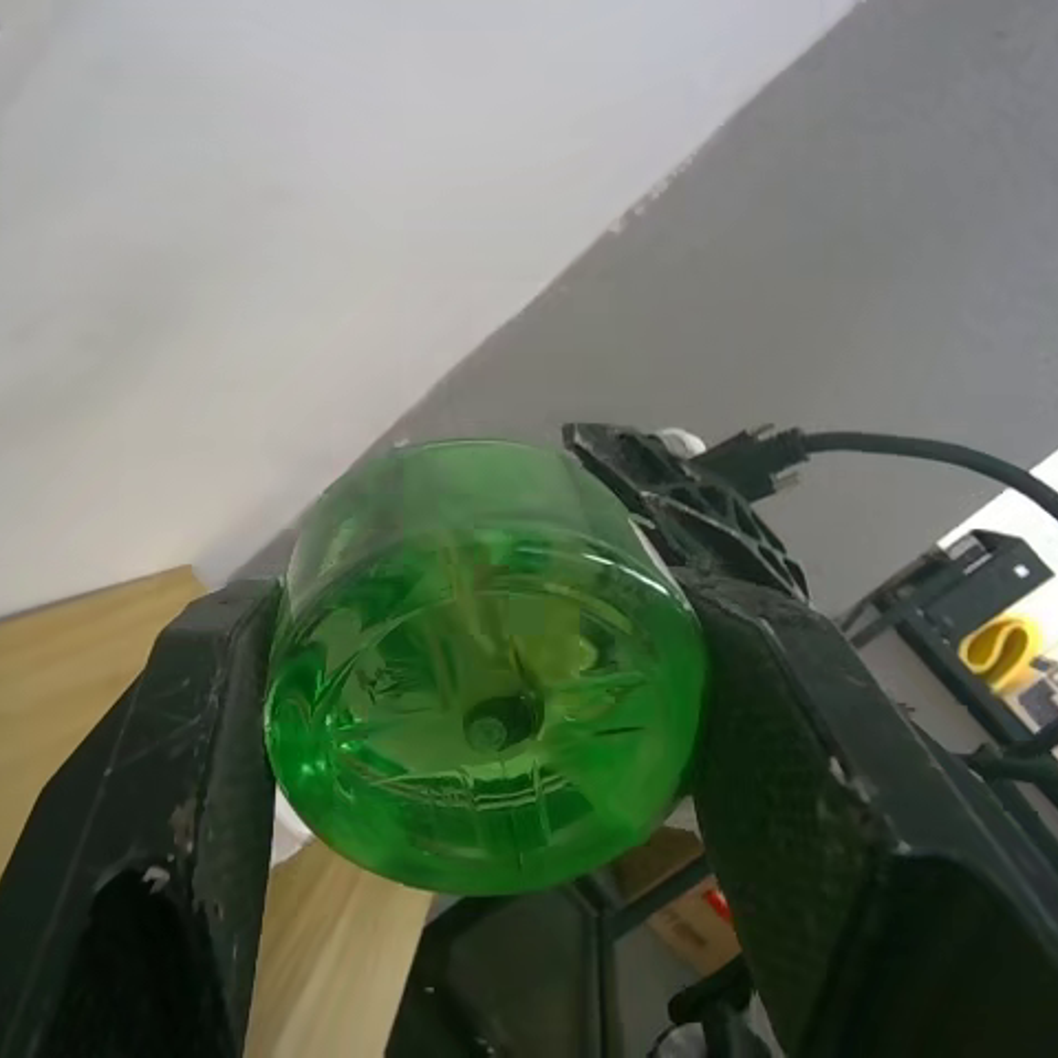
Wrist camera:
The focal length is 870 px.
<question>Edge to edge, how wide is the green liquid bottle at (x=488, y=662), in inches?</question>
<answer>around 1.6 inches</answer>
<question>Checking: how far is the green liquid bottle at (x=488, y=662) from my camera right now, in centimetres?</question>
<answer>around 8.3 centimetres</answer>
